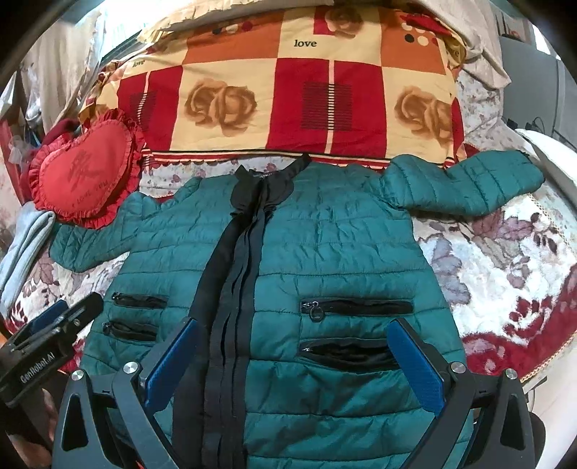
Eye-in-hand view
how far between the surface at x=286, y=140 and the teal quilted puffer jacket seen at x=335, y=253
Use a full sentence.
Going straight from the surface at x=286, y=140 to the teal quilted puffer jacket seen at x=335, y=253 covers 0.343 metres.
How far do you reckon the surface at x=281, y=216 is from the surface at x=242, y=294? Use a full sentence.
The vector from the surface at x=281, y=216 to the surface at x=242, y=294 has a length of 0.133 metres.
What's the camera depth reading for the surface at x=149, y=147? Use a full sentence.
The surface at x=149, y=147 appears at a camera distance of 0.474 metres.
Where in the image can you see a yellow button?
I'd need a view that shows the yellow button, and this one doesn't.
